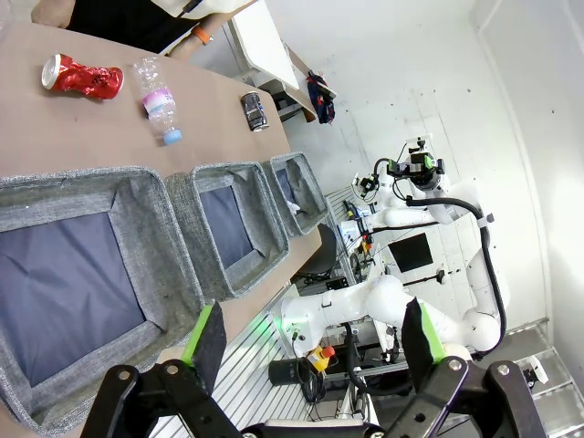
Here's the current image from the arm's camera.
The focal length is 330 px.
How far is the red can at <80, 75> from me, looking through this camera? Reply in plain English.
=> About 349 mm.
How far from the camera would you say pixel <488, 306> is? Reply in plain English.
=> Estimated at 828 mm.
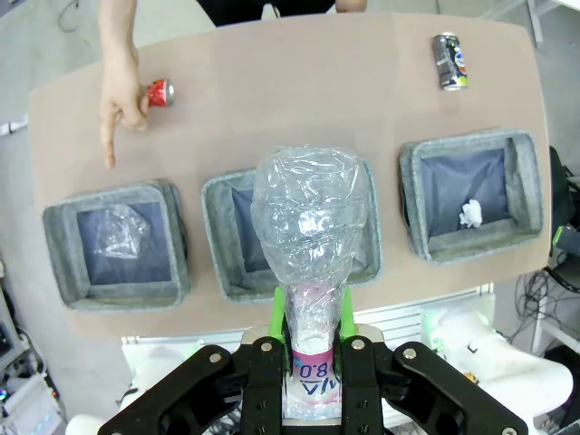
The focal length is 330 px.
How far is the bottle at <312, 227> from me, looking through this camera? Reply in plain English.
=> About 108 mm.
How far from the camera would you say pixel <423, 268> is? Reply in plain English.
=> Estimated at 636 mm.
